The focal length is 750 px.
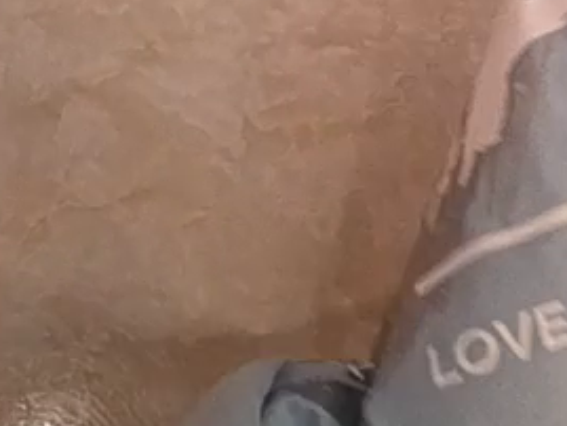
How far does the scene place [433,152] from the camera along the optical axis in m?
0.342

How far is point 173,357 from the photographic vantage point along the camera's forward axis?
0.889 feet

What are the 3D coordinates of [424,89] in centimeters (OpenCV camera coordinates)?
(7.0, -5.9, 35.9)

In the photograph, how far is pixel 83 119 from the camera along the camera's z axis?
0.310 meters

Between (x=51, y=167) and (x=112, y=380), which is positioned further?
(x=51, y=167)

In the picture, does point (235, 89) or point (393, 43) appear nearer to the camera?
point (235, 89)

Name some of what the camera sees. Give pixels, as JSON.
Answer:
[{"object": "white words", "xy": [490, 344]}]

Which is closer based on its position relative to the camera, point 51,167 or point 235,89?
point 51,167

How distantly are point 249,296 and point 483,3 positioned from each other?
0.225 meters

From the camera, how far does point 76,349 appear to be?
26.4 cm

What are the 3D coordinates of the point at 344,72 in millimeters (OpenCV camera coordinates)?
(30, -66, 353)

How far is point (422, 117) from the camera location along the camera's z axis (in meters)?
0.351

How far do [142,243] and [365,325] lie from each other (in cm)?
9.5

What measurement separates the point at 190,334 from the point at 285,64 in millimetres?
140

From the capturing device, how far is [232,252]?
296 mm

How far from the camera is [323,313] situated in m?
0.293

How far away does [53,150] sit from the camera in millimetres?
299

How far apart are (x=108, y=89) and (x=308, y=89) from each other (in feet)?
0.302
